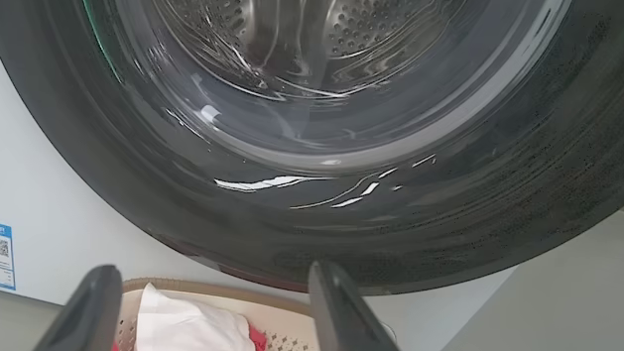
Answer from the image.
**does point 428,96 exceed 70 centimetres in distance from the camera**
nope

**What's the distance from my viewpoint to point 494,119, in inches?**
17.2

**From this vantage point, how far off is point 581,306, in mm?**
1106

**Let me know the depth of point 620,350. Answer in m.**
1.038

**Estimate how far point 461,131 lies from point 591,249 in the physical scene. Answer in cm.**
110.5

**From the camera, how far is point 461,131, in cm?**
44.8

